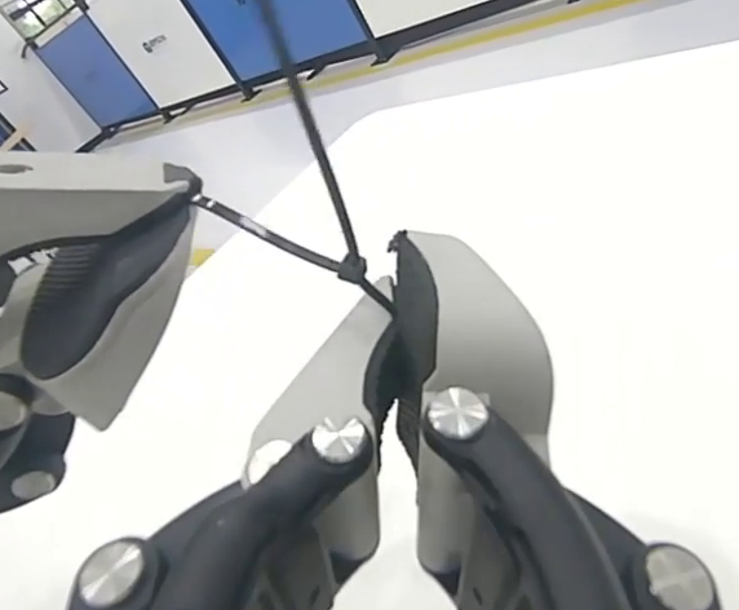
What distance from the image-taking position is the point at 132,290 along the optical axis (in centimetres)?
10.7

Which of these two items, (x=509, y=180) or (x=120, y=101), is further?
(x=120, y=101)

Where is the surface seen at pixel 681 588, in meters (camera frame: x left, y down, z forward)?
(-0.036, 0.032, 0.064)

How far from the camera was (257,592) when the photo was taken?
71 mm

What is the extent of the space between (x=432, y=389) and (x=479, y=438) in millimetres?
11

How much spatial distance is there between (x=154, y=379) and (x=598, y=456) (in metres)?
0.32

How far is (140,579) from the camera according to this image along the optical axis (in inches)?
2.91

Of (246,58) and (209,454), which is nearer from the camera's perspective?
(209,454)

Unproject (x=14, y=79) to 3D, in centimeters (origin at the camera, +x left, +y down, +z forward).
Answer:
(275.8, -181.5, 473.4)

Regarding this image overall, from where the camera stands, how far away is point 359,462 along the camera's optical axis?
0.08 metres

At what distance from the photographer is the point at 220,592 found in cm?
6.6

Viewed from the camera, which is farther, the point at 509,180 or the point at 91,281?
the point at 509,180

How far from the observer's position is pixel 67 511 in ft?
1.22

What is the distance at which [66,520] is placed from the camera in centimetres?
36.5

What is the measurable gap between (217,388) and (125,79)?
14.934 ft

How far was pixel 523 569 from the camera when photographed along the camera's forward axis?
0.225 ft
